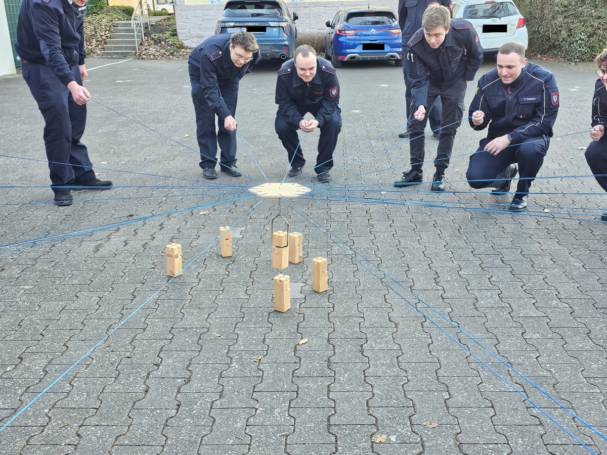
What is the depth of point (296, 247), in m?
4.53
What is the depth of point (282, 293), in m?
3.79
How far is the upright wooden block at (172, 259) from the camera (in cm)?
427.7
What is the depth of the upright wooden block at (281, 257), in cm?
432.4
